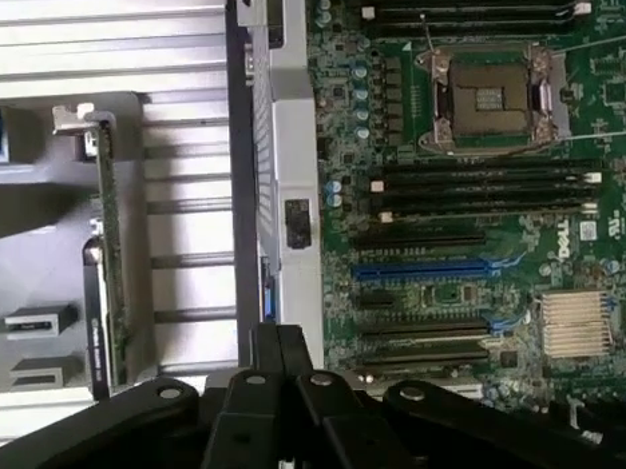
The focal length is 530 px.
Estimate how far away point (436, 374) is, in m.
0.36
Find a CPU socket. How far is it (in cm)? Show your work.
Pixel: (495, 98)
Edges: (433, 101), (558, 97)
Span in pixels = √((558 − 433)² + (101 − 97)²) = 125 px
Actual span ≈ 8.3 cm
Distance = focal length × actual span / span in pixels = 530 × 8.3 / 125 = 35.2 cm
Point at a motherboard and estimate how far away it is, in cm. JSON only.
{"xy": [492, 146], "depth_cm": 36.0}
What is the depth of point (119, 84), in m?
0.38
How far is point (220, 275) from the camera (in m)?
0.38
